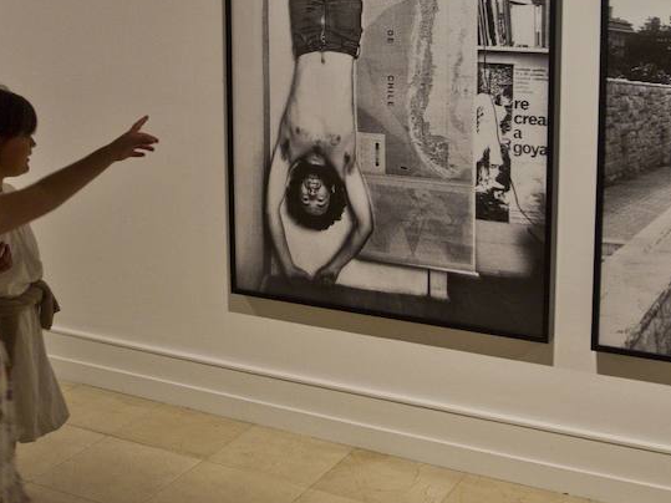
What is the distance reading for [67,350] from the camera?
15.5 ft

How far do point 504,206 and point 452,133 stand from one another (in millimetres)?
296

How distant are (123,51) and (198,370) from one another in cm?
133

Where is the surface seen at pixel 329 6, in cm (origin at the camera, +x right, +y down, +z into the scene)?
(-2, -86, 369)

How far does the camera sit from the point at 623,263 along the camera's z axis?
3407 millimetres

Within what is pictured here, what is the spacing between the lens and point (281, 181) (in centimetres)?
395

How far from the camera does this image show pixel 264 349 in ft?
13.8

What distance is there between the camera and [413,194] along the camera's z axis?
12.1 ft

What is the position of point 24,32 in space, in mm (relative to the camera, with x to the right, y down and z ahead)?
(-1336, -938, 4499)

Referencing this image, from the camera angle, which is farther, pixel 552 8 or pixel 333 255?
pixel 333 255

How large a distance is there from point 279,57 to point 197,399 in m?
1.46

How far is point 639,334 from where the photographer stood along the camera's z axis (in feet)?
11.3

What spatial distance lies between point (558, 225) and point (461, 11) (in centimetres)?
77

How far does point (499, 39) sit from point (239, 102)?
1.05 metres

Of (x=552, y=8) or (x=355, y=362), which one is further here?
(x=355, y=362)

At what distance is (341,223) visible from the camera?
3864mm

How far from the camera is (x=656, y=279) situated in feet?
11.1

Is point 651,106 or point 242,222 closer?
point 651,106

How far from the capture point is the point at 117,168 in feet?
14.3

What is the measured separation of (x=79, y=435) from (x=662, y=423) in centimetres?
214

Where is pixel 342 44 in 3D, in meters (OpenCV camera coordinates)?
(0.03, -0.73, 3.69)
